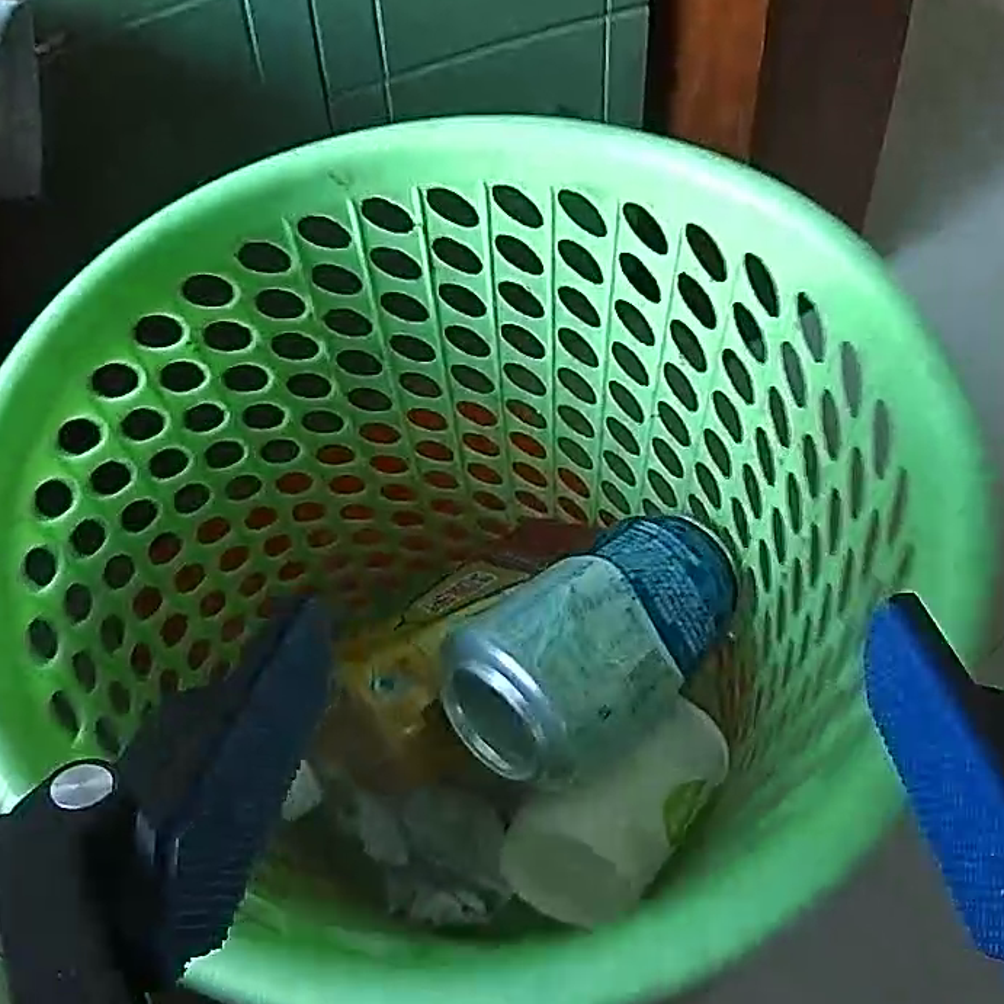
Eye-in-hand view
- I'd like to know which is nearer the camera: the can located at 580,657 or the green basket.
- The can.
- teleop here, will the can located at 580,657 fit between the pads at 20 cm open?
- Yep.
